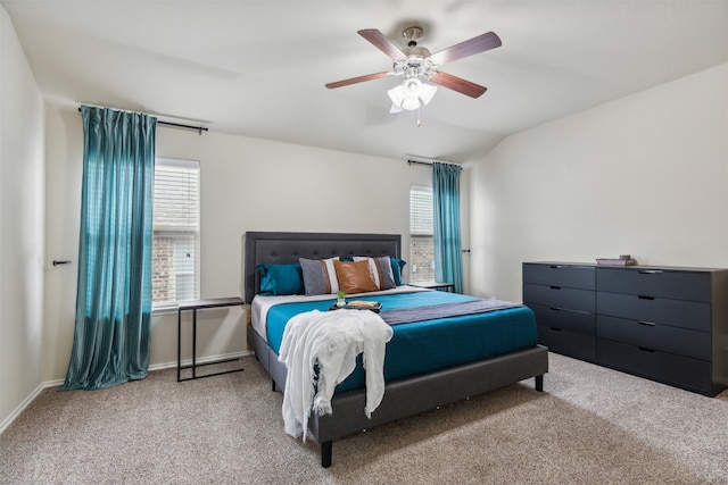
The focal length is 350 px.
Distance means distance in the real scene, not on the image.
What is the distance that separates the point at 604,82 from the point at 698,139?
3.00 feet

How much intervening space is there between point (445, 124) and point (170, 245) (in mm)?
3343

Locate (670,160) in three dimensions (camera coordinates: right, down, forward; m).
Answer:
(2.79, -0.75, 3.15)

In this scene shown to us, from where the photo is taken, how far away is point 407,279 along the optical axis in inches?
189

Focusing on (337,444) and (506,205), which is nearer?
(337,444)

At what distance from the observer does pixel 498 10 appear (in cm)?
219

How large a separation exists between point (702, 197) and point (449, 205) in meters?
2.65

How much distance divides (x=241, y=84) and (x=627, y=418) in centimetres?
389

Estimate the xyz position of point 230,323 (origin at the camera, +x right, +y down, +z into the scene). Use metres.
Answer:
(-1.39, 0.84, 3.60)

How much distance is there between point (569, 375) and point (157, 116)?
4.45 metres

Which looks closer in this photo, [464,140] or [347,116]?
[347,116]

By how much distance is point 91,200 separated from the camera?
116 inches

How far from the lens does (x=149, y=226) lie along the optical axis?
3.13m

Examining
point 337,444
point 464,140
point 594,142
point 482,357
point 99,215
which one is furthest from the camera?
point 464,140

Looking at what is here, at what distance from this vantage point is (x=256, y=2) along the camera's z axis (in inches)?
82.9

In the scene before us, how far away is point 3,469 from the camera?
1.78m

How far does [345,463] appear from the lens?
184 centimetres

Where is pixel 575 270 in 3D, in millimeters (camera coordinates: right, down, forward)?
(2137, 288, 3500)

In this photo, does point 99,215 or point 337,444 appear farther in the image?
point 99,215

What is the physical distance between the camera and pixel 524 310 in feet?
8.94

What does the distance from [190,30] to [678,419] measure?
416 cm

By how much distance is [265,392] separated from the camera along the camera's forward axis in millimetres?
2742

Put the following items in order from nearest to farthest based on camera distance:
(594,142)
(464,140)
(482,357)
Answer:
(482,357) → (594,142) → (464,140)
